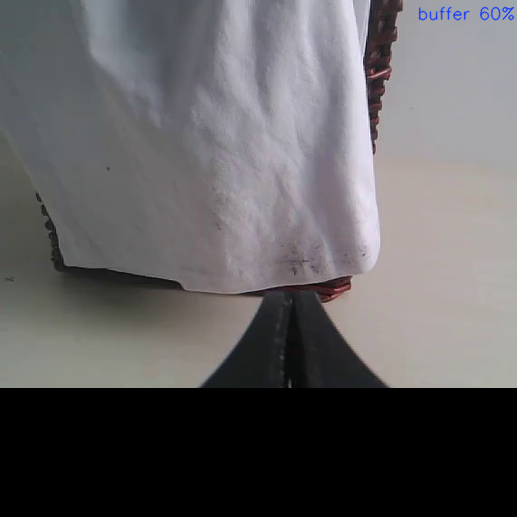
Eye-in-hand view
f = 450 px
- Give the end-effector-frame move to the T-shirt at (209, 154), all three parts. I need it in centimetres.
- Left 4.5 cm; up 0.5 cm; forward 15.7 cm.
